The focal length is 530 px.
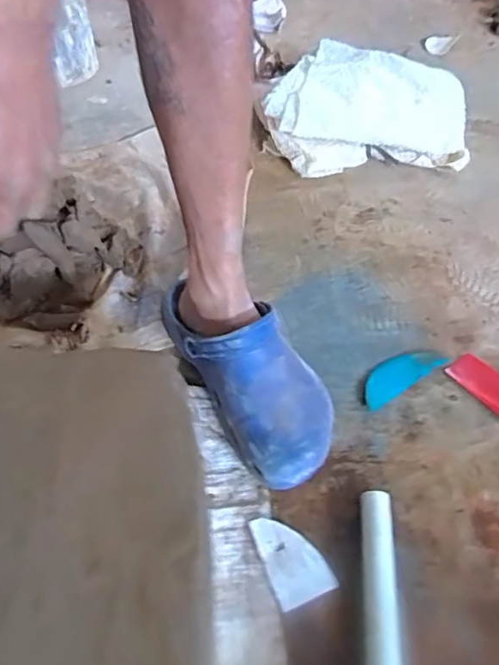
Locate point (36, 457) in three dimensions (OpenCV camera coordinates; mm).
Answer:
(-158, 93, 396)

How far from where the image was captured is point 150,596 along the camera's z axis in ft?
1.12

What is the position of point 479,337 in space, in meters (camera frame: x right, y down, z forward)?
(0.284, 0.006, 0.654)

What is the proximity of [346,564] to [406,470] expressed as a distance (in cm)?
11.9

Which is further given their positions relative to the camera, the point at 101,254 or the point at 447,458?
the point at 101,254

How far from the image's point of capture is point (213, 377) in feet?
1.84

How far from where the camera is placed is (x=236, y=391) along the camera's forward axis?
0.53 metres

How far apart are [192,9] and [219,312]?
269 mm

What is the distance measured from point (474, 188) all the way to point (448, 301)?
0.26 m

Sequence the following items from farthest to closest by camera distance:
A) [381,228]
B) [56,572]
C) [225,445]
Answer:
[381,228], [225,445], [56,572]

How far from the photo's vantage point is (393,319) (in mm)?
679

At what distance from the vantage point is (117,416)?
41.8 centimetres

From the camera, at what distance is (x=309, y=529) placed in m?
0.51

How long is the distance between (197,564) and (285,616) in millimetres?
144

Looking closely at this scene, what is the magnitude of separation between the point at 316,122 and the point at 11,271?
51.7 centimetres

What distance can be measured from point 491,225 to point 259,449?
533 mm

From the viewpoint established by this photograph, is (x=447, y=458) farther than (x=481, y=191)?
No

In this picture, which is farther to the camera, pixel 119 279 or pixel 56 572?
pixel 119 279

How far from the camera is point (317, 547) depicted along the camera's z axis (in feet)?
1.62

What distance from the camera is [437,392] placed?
2.019 ft

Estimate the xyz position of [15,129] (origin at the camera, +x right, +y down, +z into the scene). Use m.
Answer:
(-0.137, -0.119, 0.315)

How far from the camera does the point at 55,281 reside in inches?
26.22

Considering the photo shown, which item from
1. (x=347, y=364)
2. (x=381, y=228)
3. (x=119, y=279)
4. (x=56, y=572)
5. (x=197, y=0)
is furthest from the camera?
(x=381, y=228)
